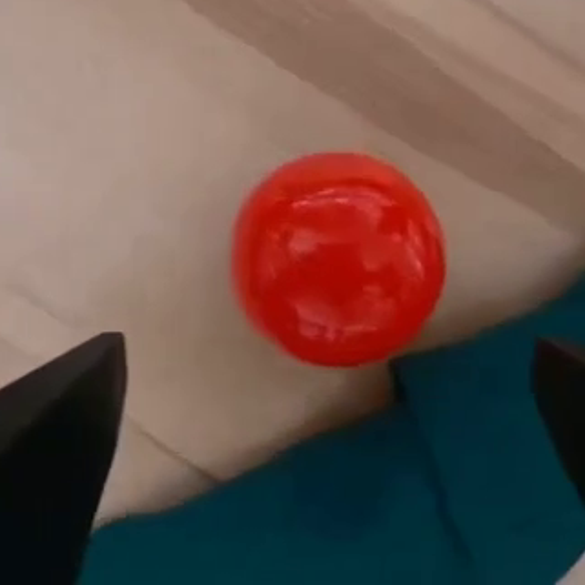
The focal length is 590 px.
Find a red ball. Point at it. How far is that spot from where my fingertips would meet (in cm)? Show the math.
Where the fingertips would meet: pixel (328, 363), depth ≈ 10.9 cm
Red ball: pixel (338, 230), depth ≈ 14.2 cm
Ahead = object depth - fingertip depth = 14.2 - 10.9 = 3.3 cm
Right of the fingertips ≈ 0.6 cm
Down from the fingertips ≈ -2.6 cm
Straight-line distance = √(ahead² + right² + down²) = √(3.3² + 0.6² + (-2.6)²) = 4.2 cm
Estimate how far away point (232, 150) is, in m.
0.178
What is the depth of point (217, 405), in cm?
18.0
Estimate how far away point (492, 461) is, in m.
0.159
